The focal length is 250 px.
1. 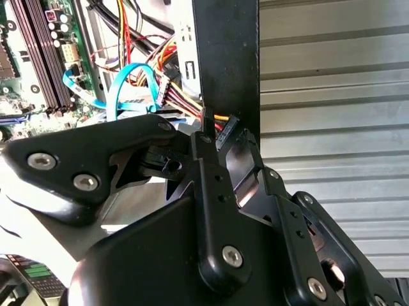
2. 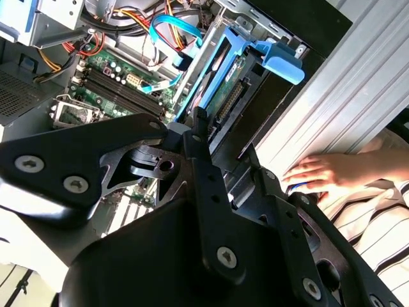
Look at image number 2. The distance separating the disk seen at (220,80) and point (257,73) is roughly 35 millimetres.
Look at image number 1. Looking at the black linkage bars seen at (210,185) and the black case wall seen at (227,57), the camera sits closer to the black linkage bars.
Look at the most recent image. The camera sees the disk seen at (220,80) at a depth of 162 millimetres.
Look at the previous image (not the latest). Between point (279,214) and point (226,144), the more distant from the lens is point (226,144).
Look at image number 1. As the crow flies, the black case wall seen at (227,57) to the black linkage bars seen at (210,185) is 89 millimetres.
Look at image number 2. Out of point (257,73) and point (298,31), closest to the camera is point (257,73).
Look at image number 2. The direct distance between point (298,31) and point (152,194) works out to 397 millimetres.
